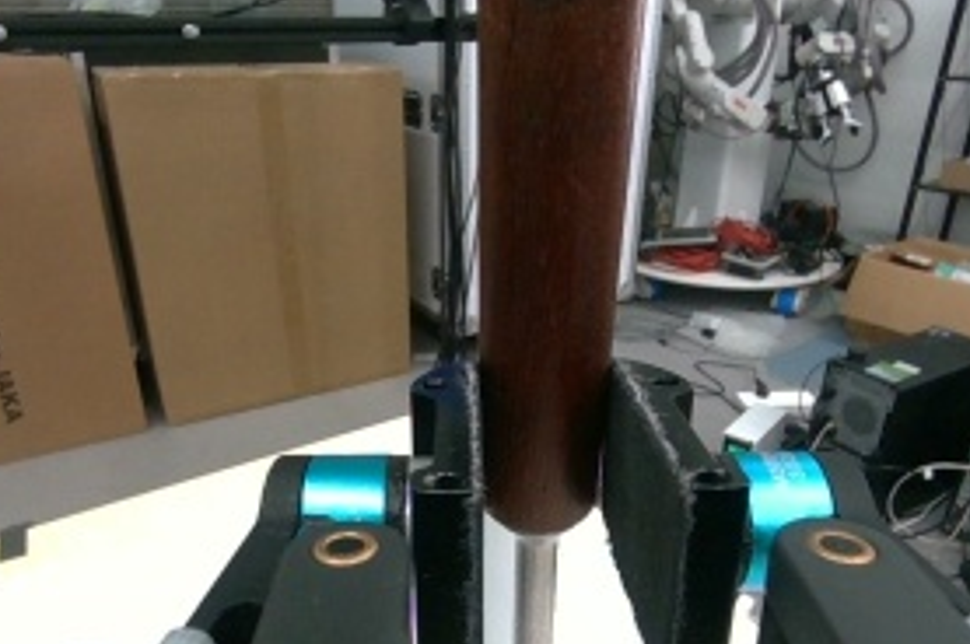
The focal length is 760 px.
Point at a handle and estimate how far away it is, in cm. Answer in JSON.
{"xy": [558, 243], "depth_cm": 8.8}
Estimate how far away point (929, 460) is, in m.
1.587
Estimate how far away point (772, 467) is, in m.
0.079
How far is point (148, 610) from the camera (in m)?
0.542
